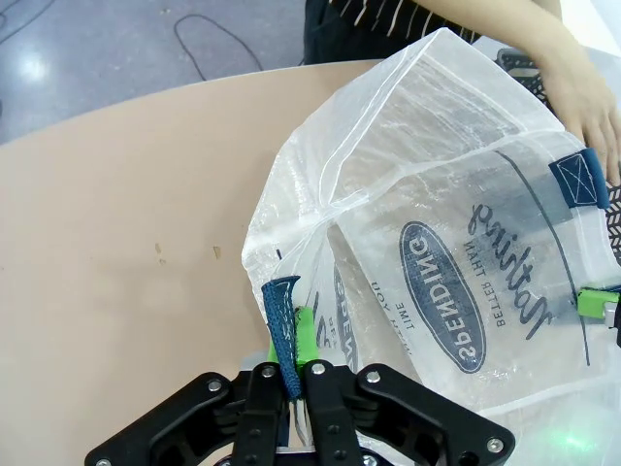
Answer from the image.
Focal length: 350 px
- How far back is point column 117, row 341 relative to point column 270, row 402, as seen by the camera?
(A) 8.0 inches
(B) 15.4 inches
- A
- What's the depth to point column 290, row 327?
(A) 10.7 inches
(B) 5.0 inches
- B
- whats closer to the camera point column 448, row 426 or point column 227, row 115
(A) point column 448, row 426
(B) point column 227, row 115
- A
